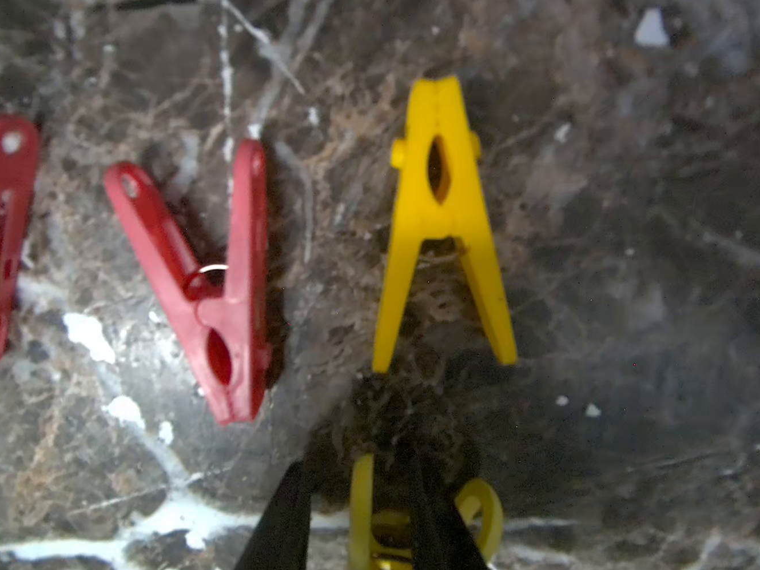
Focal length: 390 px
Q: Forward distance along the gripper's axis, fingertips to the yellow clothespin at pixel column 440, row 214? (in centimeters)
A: about 0.6 cm
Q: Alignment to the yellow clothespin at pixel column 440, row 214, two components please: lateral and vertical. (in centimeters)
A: right 1.5 cm, up 6.2 cm
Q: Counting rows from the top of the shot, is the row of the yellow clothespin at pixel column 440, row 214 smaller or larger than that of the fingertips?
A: smaller
